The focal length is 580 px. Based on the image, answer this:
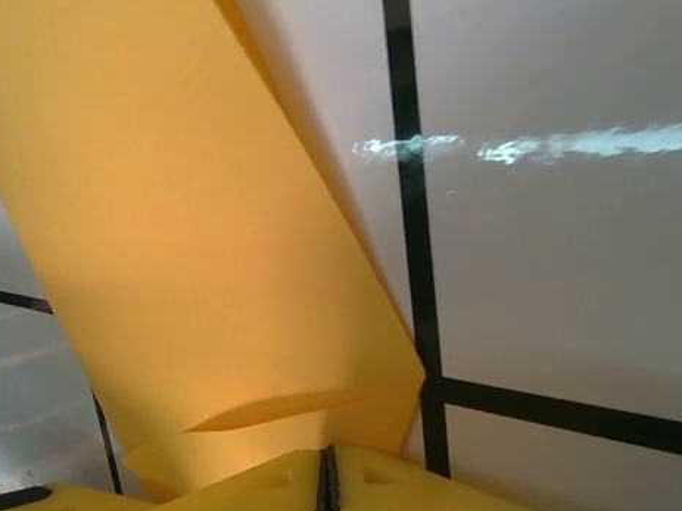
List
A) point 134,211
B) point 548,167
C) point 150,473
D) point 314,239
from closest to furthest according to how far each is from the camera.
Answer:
point 548,167 < point 314,239 < point 134,211 < point 150,473

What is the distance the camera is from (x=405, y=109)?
74mm

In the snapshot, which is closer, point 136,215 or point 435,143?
point 435,143

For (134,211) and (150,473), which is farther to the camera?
(150,473)

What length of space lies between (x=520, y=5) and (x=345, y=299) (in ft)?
0.147

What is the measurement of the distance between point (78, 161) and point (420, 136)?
0.079 m

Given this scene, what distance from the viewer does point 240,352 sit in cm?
10.5

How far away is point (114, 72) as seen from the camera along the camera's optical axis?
10.2 centimetres

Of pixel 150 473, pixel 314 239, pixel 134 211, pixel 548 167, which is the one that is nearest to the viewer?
pixel 548 167

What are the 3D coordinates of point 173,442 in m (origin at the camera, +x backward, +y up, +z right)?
(-0.128, -0.042, -0.038)

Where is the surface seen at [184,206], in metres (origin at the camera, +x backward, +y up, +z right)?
(-0.103, 0.009, -0.028)

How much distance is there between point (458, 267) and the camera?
75mm

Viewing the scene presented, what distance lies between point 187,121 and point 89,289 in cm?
5.8

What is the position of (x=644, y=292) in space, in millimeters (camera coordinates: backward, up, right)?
(-62, -4, 32)

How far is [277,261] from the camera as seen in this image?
0.093 meters

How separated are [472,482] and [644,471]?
0.91 inches

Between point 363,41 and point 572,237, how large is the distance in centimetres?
3.6

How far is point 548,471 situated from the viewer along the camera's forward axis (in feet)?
0.244

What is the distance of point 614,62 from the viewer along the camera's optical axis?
0.059m

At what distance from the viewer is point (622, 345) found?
65 millimetres

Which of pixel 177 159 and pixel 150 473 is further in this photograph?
pixel 150 473

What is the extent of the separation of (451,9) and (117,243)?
0.083 meters

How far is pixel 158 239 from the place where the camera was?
0.110 metres
